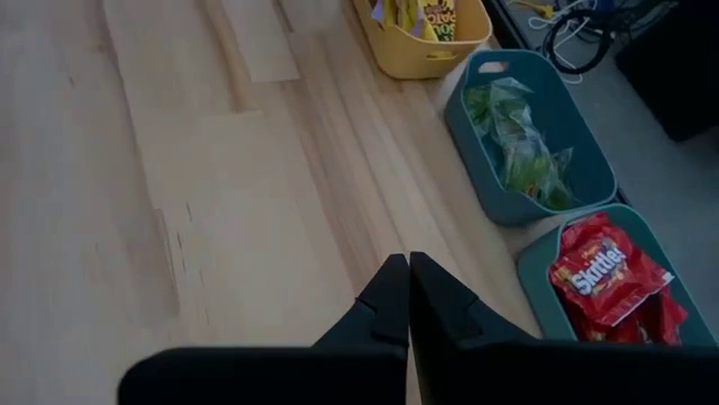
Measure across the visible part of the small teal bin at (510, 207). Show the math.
Real size ≈ 11.0 cm
Edges: (464, 160), (578, 112)
Size in pixels = √((578 - 464)² + (160 - 112)²) = 124 px
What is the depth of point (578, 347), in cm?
3.5
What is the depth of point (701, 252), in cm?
162.2
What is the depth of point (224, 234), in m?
0.250
